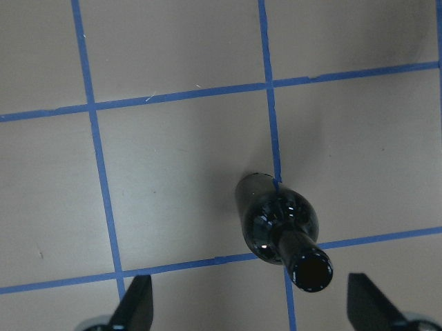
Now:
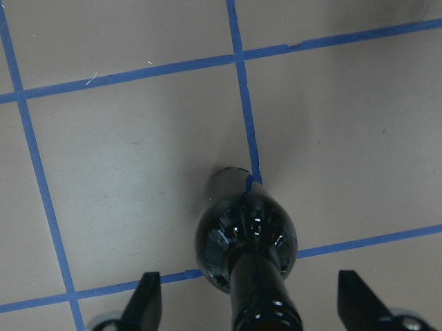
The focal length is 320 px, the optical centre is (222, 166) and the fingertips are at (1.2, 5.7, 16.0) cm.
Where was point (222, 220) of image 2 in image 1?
[264, 208]
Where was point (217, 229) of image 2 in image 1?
[260, 215]
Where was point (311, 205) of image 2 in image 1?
[324, 206]
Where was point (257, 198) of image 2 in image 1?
[289, 193]
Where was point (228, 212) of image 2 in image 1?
[268, 203]
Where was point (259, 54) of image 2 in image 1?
[285, 83]
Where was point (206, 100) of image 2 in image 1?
[241, 118]
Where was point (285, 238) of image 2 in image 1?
[311, 223]
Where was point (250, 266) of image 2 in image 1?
[291, 236]
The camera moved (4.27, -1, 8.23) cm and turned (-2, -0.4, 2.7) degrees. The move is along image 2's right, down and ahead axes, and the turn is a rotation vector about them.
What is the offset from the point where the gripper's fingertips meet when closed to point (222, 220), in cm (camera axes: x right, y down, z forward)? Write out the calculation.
In image 1: (264, 208)
Lens distortion: small
Corrected for the turn = (264, 208) rotated by (2, 0.4, -2.7) degrees = (268, 195)
Disparity in x = 268 - 222 = 46 px
Pixels from centre = 268 - 222 = 46 px
Depth = (focal length * move right - pixels from centre * move ahead) / disparity = (320 * 4.27 - 46 * 8.23) / 46 = (1366.4 - 378.58) / 46 = 987.82 / 46 = 21.5 cm
Right of the camera = (x - centre x) * depth / focal length = (222 - 222) * 21.5 / 320 = 0.0 cm
Down from the camera = (y - centre y) * depth / focal length = (220 - 166) * 21.5 / 320 = 3.6 cm
Offset = (right, down, depth) - fingertips = (0.0, 3.6, 21.5) - (1.2, 5.7, 16.0) = (-1.2, -2.1, 5.5) cm
Between the fingers? no
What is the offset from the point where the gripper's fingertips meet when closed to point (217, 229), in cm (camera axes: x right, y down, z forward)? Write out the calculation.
In image 1: (260, 215)
Lens distortion: small
Corrected for the turn = (260, 215) rotated by (2, 0.4, -2.7) degrees = (264, 202)
Disparity in x = 264 - 217 = 47 px
Pixels from centre = 264 - 222 = 42 px
Depth = (focal length * move right - pixels from centre * move ahead) / disparity = (320 * 4.27 - 42 * 8.23) / 47 = (1366.4 - 345.66) / 47 = 1020.74 / 47 = 21.7 cm
Right of the camera = (x - centre x) * depth / focal length = (217 - 222) * 21.7 / 320 = -0.3 cm
Down from the camera = (y - centre y) * depth / focal length = (229 - 166) * 21.7 / 320 = 4.3 cm
Offset = (right, down, depth) - fingertips = (-0.3, 4.3, 21.7) - (1.2, 5.7, 16.0) = (-1.5, -1.4, 5.7) cm
Between the fingers? no
